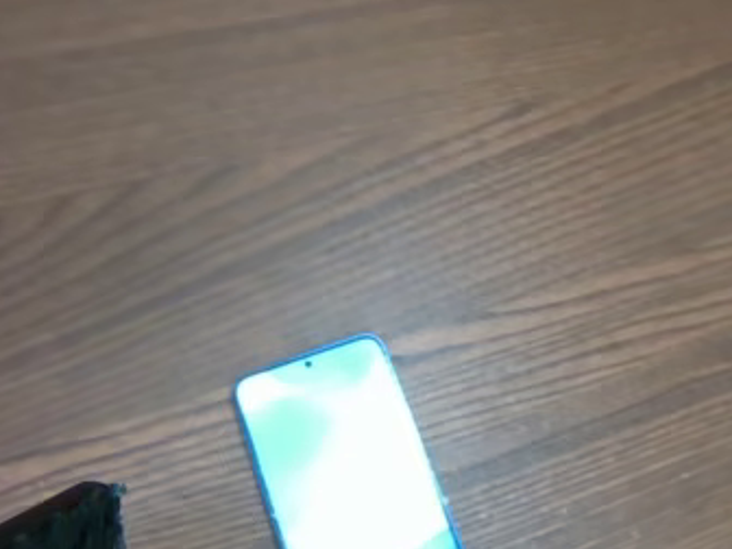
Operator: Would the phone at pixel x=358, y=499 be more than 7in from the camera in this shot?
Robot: yes
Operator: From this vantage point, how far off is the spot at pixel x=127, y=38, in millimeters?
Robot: It's roughly 420mm from the lens.
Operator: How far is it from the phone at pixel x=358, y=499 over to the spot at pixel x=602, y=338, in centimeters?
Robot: Approximately 15.7cm.
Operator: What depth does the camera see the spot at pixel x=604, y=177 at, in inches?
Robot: About 16.4in from the camera.
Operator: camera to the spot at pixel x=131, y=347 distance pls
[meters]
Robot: 0.355m.
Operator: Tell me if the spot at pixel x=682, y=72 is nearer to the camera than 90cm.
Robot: yes
